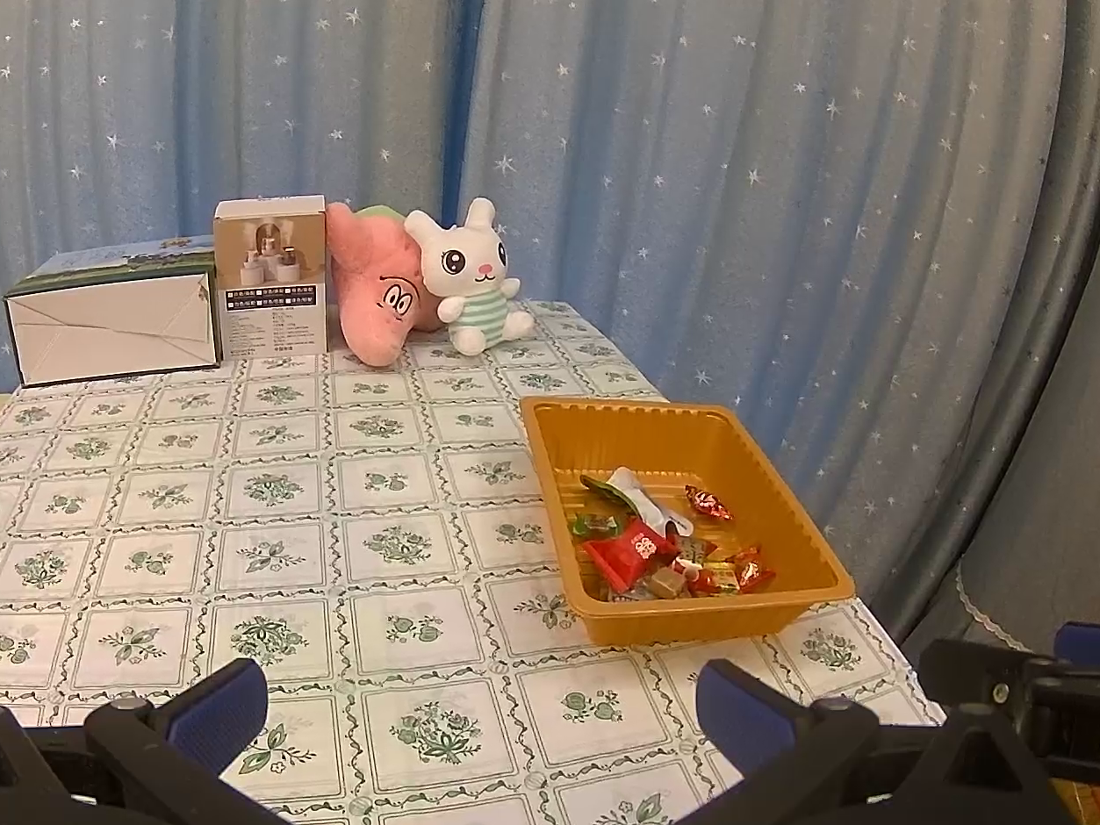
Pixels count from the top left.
As the crow flies, the orange tray at 672,443 to the small carton at 272,257 is 49.2 centimetres.
In camera coordinates, the orange tray at 672,443 has a depth of 61.5 centimetres.
To fit around the pink plush at 384,297, the fingers should spread 10.6 centimetres.
In camera coordinates, the white bunny plush at 463,261 has a depth of 74.2 centimetres.
The pink plush at 384,297 sits 76.0 centimetres from the camera.
